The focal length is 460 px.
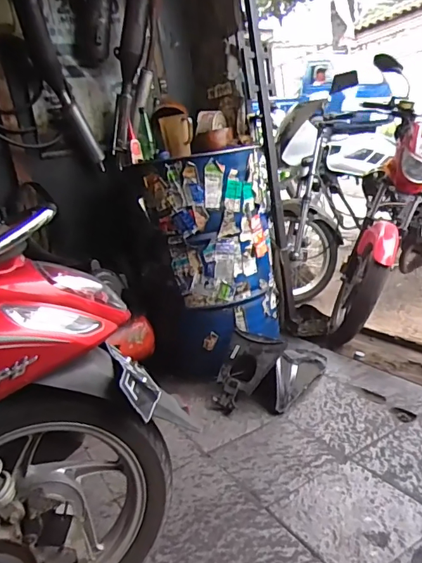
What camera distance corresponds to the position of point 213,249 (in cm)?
169.8

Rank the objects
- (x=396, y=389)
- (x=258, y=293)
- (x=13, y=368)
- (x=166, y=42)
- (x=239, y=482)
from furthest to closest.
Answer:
(x=166, y=42) > (x=258, y=293) > (x=396, y=389) > (x=239, y=482) > (x=13, y=368)

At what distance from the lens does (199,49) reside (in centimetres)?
206.4

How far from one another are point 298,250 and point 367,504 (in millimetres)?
1523

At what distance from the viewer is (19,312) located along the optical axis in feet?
2.273

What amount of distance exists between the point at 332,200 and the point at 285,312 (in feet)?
2.717

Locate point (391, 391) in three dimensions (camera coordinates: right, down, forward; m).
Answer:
(0.618, 0.376, 1.567)

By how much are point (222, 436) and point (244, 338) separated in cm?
37.0

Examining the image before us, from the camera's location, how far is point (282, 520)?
1098mm

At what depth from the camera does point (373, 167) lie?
257.9 cm

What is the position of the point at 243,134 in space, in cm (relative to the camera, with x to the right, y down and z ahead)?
(13.8, -61.9, 195.2)

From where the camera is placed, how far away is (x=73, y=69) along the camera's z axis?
6.039 feet

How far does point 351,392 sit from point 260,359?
0.337 m

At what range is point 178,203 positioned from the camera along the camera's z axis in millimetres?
1650

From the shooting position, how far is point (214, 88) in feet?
6.834

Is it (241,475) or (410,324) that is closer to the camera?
(241,475)

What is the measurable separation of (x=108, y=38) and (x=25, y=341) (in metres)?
1.586

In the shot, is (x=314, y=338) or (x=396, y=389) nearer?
(x=396, y=389)

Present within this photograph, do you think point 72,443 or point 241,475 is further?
point 241,475

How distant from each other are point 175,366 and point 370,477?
87.3cm

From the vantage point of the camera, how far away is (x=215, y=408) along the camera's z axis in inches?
64.20

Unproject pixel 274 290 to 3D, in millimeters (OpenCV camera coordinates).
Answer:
(272, 40, 1966)

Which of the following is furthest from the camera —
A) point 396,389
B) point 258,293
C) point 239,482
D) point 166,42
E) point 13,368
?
point 166,42
